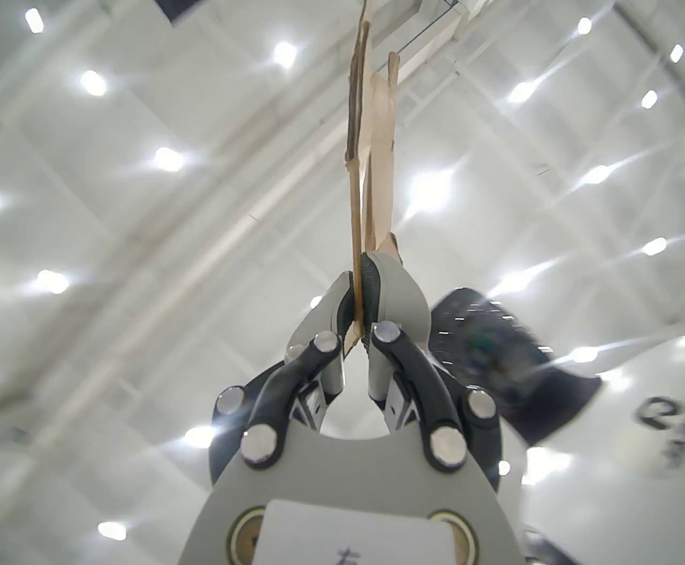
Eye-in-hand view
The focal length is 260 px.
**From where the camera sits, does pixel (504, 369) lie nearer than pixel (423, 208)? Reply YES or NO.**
YES

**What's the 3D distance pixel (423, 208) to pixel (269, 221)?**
about 219 cm

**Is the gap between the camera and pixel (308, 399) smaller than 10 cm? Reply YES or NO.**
YES

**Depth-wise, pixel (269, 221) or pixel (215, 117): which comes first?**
pixel (215, 117)

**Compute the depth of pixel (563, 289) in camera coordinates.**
about 362 cm

